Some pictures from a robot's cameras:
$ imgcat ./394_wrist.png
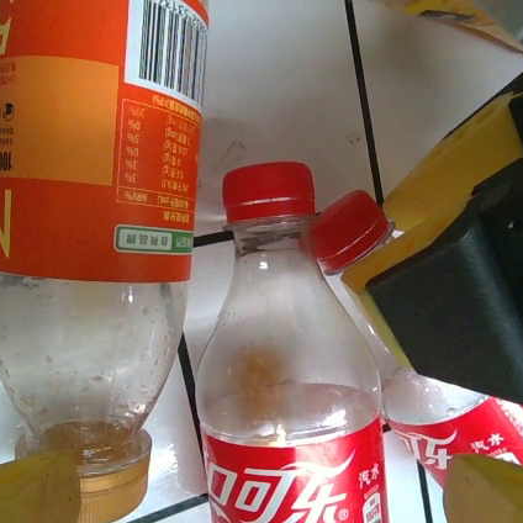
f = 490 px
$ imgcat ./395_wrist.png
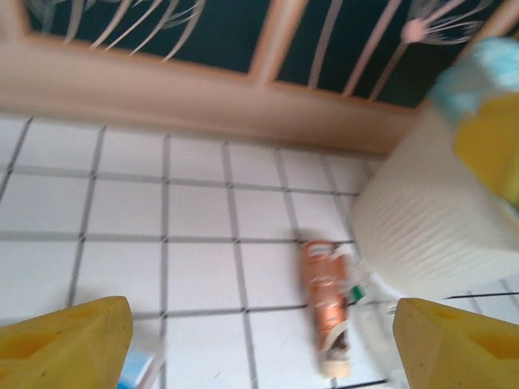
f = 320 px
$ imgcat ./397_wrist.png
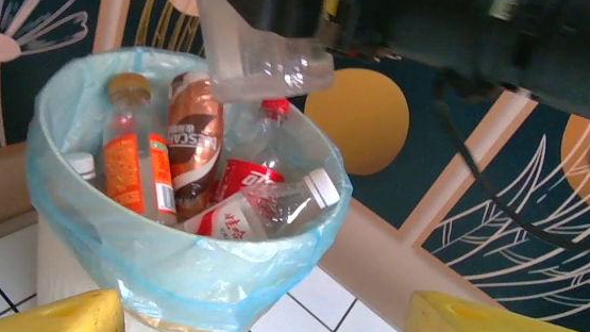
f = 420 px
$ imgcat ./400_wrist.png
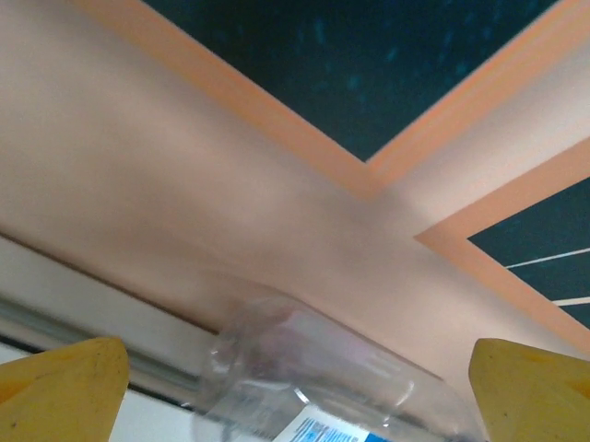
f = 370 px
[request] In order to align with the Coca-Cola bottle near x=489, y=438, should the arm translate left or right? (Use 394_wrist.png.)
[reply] Right
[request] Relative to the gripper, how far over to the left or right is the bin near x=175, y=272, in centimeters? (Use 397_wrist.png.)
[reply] Left: 5.4cm
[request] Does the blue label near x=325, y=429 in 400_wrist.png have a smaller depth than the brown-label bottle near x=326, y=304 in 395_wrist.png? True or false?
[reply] True
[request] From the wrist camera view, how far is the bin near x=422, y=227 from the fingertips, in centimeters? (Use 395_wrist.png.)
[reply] 39.8cm
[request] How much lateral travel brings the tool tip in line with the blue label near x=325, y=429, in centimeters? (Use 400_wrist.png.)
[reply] Right: 0.9cm
